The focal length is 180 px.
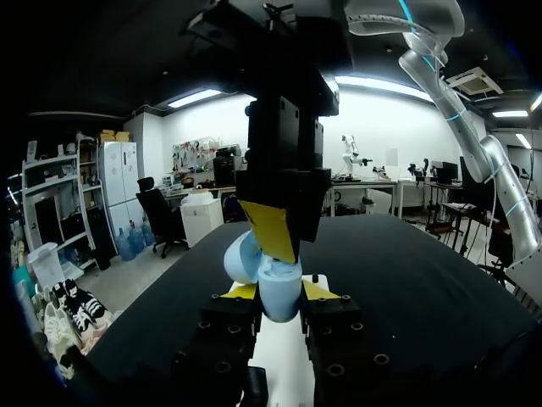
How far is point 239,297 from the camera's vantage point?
0.087 m

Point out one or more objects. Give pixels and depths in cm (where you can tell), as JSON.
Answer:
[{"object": "light-blue earbud case", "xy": [279, 298], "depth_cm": 9.1}, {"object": "lid", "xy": [239, 257]}]

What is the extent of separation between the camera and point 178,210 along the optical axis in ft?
7.089

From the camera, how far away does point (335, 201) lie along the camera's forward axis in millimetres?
2693

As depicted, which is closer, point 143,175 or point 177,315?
point 177,315

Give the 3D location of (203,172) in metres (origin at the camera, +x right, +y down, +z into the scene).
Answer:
(-1.496, -0.768, 3.058)

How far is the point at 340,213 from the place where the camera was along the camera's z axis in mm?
2755

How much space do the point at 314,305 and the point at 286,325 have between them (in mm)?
147

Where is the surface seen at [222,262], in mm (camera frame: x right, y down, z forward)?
(-139, 111, 380)

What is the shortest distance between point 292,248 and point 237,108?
3.498m

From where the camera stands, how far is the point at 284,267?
9.5 centimetres

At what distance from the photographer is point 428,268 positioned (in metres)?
0.262

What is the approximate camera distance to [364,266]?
31.8cm

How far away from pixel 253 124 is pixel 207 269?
36.2 cm

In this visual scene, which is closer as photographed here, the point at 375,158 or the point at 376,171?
the point at 376,171

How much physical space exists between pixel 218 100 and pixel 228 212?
2225 millimetres

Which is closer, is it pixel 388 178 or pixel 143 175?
pixel 388 178

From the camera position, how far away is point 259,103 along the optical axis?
6.1 cm
